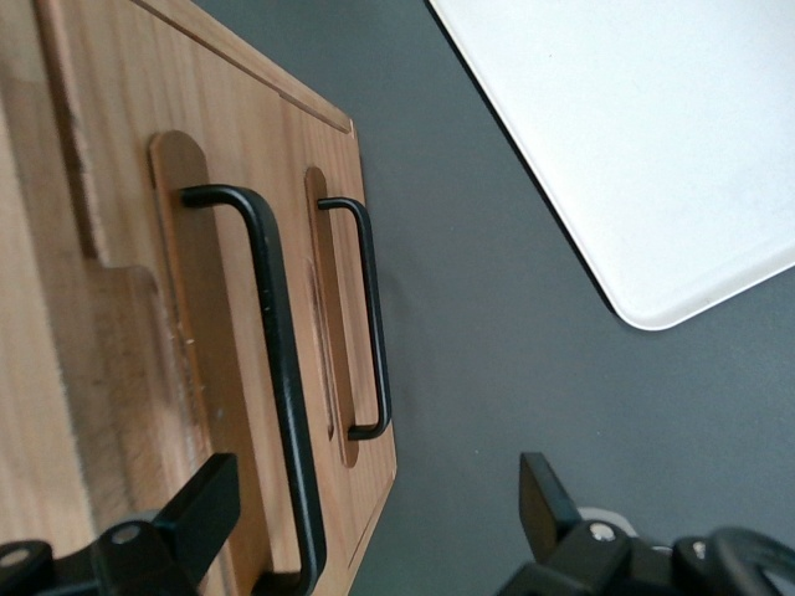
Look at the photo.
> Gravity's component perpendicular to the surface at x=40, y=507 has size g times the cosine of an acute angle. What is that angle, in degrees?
About 6°
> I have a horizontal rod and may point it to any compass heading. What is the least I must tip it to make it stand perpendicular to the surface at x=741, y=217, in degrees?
About 89°
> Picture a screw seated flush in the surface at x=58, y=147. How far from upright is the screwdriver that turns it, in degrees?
About 84°
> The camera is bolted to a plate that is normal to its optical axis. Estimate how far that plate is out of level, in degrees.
About 15°
